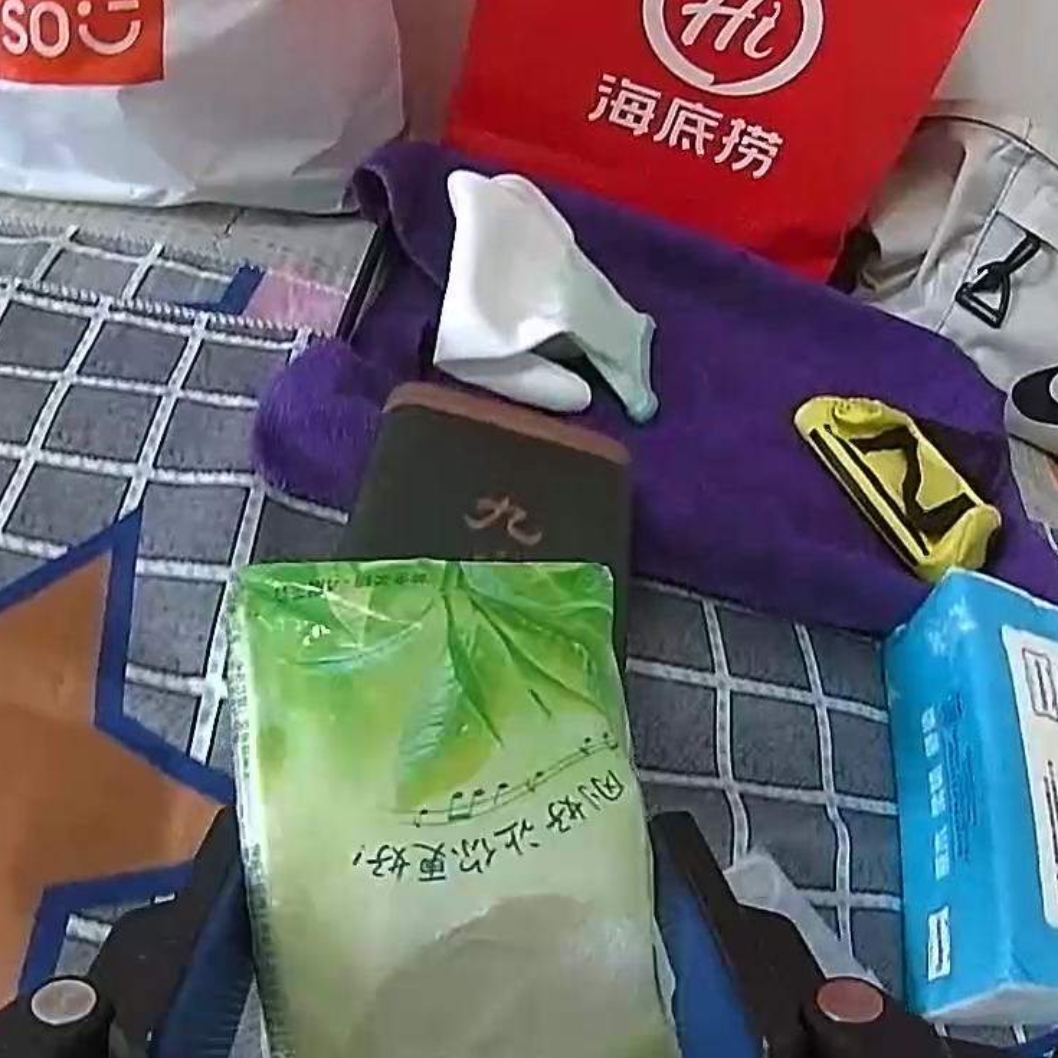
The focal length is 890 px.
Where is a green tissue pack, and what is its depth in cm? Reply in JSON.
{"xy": [448, 874], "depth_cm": 10.0}
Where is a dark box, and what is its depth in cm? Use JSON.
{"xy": [491, 494], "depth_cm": 24.5}
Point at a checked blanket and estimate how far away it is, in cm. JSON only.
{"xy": [6, 412], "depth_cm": 29.4}
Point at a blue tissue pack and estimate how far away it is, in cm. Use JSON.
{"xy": [1015, 788], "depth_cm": 24.3}
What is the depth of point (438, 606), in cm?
11.9
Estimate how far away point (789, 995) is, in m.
0.076
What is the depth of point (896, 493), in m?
0.365
